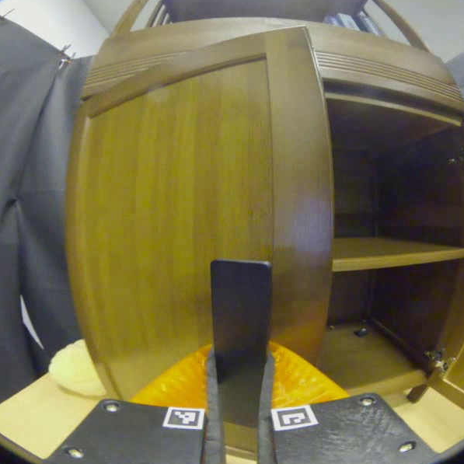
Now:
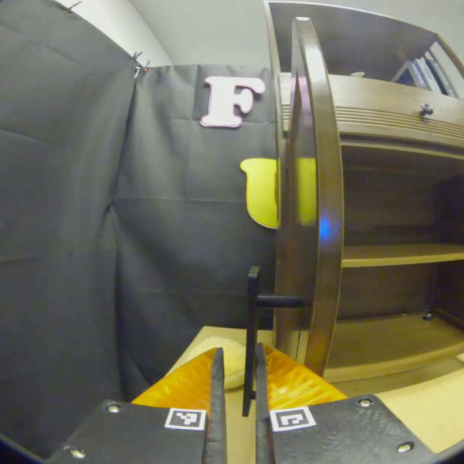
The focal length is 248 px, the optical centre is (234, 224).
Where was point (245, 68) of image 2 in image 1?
hidden
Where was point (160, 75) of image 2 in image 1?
[80, 66]
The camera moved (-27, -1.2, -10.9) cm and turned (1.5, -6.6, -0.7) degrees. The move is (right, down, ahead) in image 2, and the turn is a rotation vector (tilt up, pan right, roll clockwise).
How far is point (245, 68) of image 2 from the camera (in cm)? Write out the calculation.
Match in image 1: hidden, so can't triangulate
Estimated depth ≈ 108.7 cm
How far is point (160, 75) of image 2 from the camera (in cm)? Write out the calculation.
Match in image 1: (80, 66)
Lens distortion: too large to triangulate
Estimated depth ≈ 103.6 cm
